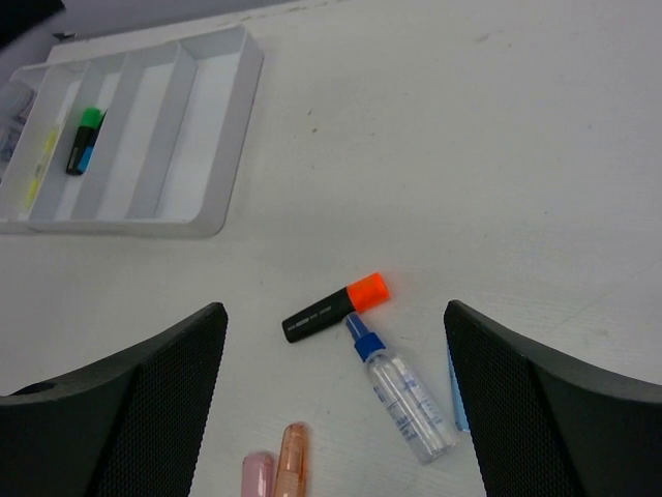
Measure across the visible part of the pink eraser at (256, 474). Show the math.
Actual size ≈ 2.9 cm
Opposite edges: (242, 474), (274, 474)
Apparent size = 274 - 242 = 32 px
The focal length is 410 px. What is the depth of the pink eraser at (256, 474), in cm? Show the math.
Distance from the camera = focal length * actual size / apparent size = 410 * 2.9 / 32 = 37.2 cm
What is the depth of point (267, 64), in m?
0.522
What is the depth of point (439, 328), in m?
0.348
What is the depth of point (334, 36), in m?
0.498
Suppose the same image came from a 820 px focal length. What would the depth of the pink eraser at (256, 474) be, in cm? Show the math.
Distance from the camera = focal length * actual size / apparent size = 820 * 2.9 / 32 = 74.3 cm
